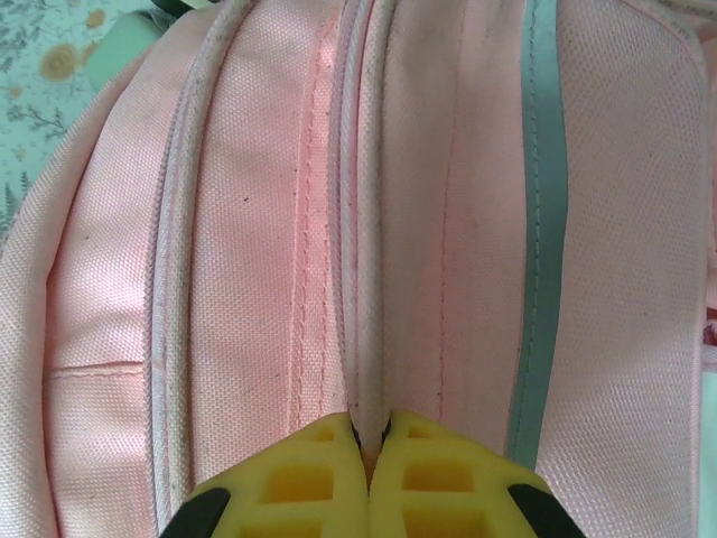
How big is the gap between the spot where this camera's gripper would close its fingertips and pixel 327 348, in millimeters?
22

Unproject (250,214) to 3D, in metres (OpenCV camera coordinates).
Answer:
(-0.028, -0.014, 0.110)

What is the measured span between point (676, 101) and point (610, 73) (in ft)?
0.063

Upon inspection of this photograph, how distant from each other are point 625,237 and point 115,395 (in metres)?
0.139

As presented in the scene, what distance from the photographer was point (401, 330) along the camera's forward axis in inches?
3.86

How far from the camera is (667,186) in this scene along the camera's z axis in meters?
0.111

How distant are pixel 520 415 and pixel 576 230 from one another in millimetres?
48

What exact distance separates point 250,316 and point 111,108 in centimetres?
7.9

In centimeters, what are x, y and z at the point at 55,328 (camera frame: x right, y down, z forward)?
(-8.5, 1.7, 12.0)

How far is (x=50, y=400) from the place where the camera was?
11.9cm

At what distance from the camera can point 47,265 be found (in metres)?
0.119

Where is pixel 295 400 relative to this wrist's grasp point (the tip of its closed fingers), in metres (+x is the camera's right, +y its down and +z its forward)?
(-0.017, -0.004, 0.012)

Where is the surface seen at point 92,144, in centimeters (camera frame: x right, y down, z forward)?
(-7.9, -3.6, 12.6)

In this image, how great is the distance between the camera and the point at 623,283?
0.109 meters

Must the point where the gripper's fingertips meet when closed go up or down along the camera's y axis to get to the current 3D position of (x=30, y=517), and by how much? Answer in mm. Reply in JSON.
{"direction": "down", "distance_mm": 29}

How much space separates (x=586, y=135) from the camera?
10.8cm

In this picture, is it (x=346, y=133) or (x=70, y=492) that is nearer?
(x=346, y=133)

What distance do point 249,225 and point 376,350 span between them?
1.89 inches

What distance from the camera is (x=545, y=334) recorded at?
104 mm

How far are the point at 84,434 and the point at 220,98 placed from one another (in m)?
0.097

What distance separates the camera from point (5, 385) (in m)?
0.114

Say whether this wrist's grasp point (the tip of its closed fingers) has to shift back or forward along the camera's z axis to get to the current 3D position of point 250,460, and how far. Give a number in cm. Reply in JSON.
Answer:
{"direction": "back", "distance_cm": 2.3}

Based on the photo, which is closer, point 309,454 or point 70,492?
point 309,454

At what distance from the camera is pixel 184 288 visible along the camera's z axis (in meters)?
0.104
